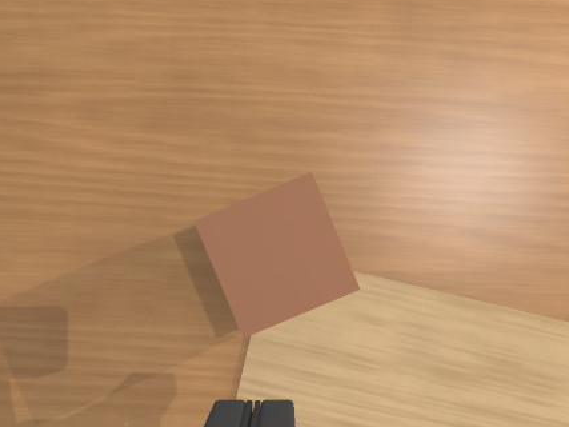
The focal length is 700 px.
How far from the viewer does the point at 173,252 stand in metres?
0.345

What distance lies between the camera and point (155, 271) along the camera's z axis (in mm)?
345

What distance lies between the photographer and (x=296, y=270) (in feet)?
0.947

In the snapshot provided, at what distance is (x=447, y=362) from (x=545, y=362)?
0.161ft

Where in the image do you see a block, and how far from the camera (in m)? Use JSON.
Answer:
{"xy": [277, 255], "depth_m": 0.289}

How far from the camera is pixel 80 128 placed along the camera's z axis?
1.142ft

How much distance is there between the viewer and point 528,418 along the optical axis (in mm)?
336

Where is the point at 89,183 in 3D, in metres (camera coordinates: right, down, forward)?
(-0.094, -0.014, 0.347)

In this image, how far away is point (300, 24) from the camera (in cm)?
34.6

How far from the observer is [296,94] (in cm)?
34.5

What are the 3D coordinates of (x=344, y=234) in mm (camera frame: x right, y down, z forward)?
(29, 10, 343)

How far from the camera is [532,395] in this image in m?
0.336
